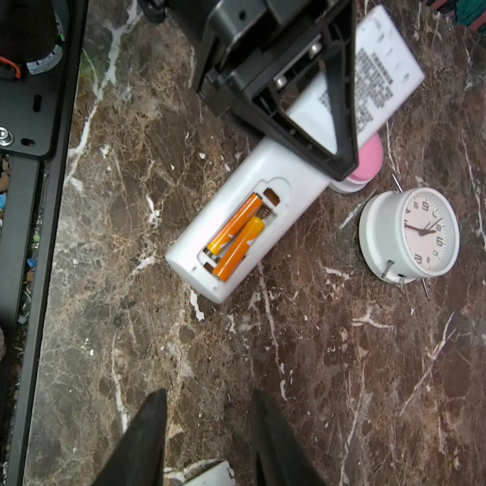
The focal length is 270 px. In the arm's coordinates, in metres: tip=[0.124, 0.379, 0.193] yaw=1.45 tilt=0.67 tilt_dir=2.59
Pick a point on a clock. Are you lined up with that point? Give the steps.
Clock: pixel (408, 228)
Spot straight below the gripper: (144, 332)
Gap right in the picture ~ 0.303 m
Gap up in the picture ~ 0.104 m
Picture right, in the arm's axes = (cos(yaw), sin(yaw)) = (cos(1.45), sin(1.45)) = (0.121, 0.993)
Picture up, in the arm's axes = (-sin(yaw), cos(yaw)) = (-0.993, 0.121)
Move = gap right * picture right + gap up * picture up = 0.303 * (0.121, 0.993) + 0.104 * (-0.993, 0.121) = (-0.067, 0.313) m
New position = tip + move = (0.124, 0.379) + (-0.067, 0.313) = (0.057, 0.692) m
Length of the move = sqrt((-0.067)**2 + 0.313**2) = 0.320 m
Lined up (within 0.02 m)? 0.320 >= 0.02, so no
